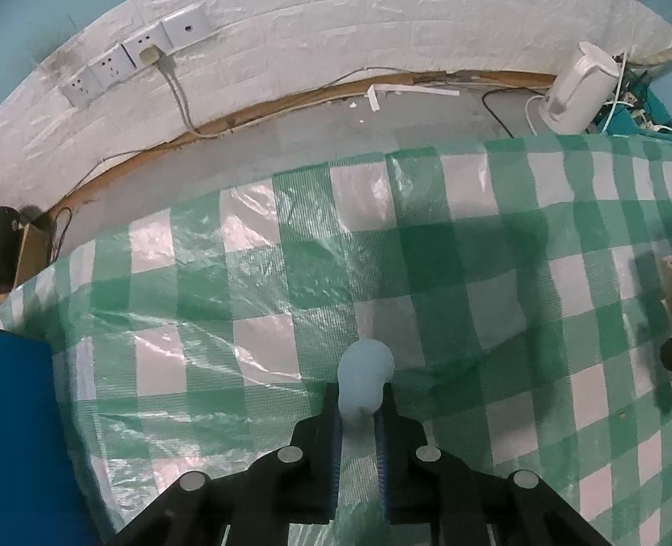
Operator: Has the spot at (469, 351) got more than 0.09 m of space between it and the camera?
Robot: yes
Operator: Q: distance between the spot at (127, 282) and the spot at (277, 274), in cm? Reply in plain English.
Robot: Taking depth into account, the spot at (127, 282) and the spot at (277, 274) are 8.8 cm apart.
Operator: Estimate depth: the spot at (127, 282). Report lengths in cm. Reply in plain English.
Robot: The distance from the camera to the spot at (127, 282) is 15.1 cm.
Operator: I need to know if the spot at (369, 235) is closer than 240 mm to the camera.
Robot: yes
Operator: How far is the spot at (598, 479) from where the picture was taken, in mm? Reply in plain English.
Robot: The distance between the lens and the spot at (598, 479) is 116 mm.
